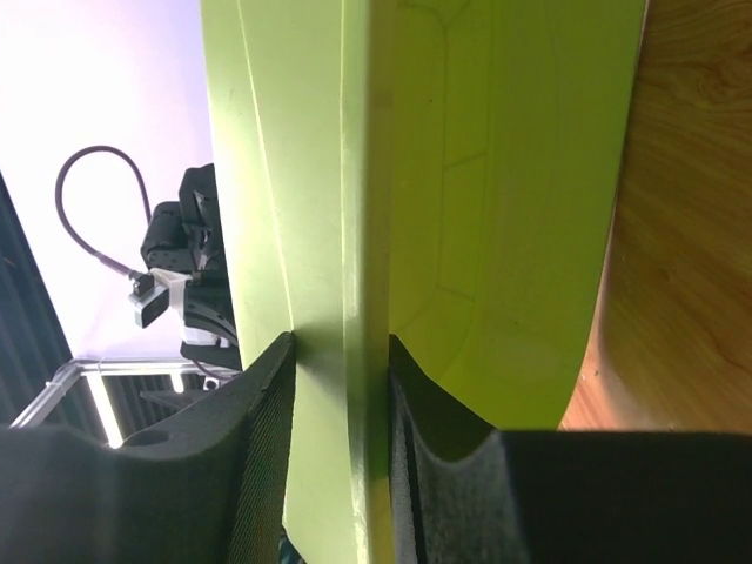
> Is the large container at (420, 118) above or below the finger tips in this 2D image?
above
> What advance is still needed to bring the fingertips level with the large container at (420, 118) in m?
~0.148 meters
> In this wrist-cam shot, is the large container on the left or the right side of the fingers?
right
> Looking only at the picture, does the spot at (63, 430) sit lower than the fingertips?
yes
